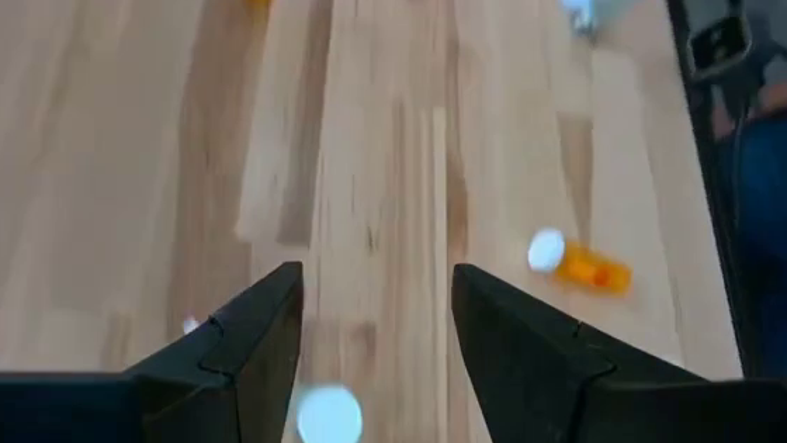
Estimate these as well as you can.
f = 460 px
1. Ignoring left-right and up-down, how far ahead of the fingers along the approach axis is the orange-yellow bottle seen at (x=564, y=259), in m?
0.174
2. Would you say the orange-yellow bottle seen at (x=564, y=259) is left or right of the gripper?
right
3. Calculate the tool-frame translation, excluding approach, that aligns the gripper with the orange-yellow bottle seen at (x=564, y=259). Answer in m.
right: 0.134 / down: 0.080
